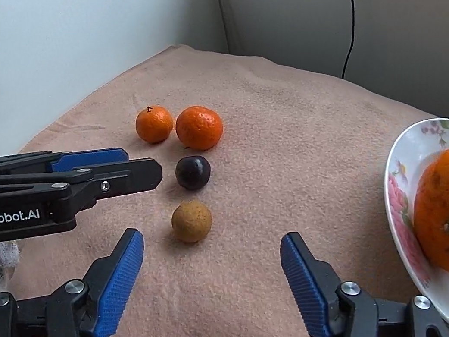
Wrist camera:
<question>How wide is the dark fruit near x=191, y=172 where the fingers would close on it?</question>
<answer>Approximately 2.7 centimetres</answer>
<question>Guess how far the dark fruit near x=191, y=172 is from the lens.</question>
<answer>Approximately 19.9 centimetres</answer>
